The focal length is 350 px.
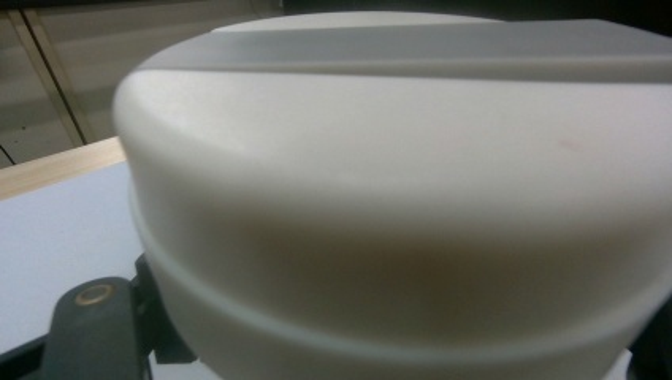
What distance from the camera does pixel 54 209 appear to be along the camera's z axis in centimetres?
20.6

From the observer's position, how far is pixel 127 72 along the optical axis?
1.18 metres

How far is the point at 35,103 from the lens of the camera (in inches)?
41.11

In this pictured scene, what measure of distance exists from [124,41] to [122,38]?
0.40 inches

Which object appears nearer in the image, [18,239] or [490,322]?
[490,322]

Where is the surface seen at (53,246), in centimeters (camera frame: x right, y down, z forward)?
(-15.0, 3.0, 18.1)

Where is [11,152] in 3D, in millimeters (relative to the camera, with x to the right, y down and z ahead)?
(-989, -115, 1042)

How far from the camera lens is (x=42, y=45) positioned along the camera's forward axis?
3.303ft

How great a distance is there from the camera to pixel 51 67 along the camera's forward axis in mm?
1039

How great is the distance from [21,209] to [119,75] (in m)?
1.18

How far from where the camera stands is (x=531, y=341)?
5.7 centimetres

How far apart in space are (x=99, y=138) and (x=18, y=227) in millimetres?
1227

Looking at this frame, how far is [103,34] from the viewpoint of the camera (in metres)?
1.09

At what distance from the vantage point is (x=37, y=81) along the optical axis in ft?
3.38

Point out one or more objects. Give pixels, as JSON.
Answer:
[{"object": "lid", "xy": [397, 159]}]

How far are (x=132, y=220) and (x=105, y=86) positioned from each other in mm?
1223

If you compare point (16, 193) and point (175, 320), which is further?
point (16, 193)
